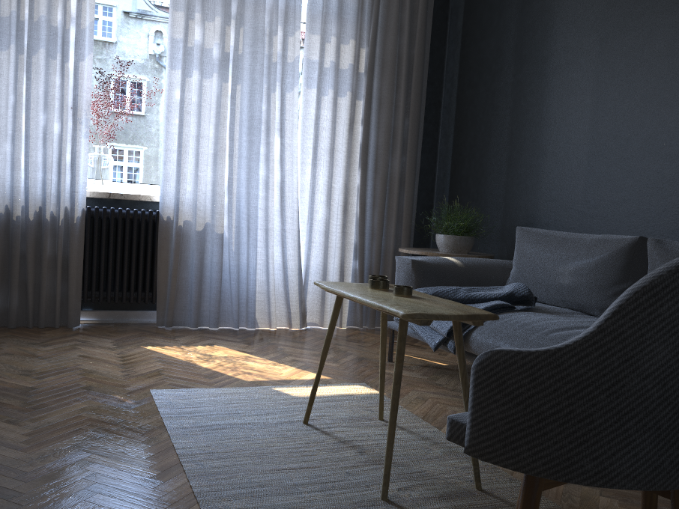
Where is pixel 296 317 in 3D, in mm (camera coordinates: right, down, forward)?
(-291, 427, 4466)

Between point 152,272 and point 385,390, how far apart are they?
192 cm

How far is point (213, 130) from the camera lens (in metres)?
4.24

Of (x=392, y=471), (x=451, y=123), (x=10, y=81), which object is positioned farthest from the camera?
(x=451, y=123)

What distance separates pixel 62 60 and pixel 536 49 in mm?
2809

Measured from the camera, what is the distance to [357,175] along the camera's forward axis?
4603mm

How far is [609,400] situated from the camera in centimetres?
115

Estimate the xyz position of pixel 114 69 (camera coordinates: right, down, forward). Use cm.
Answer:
(-139, -114, 409)

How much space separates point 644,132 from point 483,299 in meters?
1.16

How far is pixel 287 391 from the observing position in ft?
9.60

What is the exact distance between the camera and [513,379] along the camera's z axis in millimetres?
1211

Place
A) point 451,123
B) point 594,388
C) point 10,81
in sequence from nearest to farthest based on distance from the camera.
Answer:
point 594,388, point 10,81, point 451,123

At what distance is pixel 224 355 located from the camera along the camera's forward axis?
354 cm

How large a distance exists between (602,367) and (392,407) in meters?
0.86

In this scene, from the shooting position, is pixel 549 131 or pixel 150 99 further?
pixel 150 99

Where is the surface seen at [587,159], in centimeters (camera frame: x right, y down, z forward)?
(134, -52, 364)

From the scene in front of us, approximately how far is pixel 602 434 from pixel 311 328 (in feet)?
11.3

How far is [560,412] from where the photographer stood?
1.17 meters

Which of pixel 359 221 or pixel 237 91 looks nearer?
pixel 237 91

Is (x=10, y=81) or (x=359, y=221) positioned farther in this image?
(x=359, y=221)

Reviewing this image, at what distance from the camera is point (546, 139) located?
3950mm

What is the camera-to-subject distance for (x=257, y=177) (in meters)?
4.31

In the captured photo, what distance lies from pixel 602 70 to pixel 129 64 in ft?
9.55
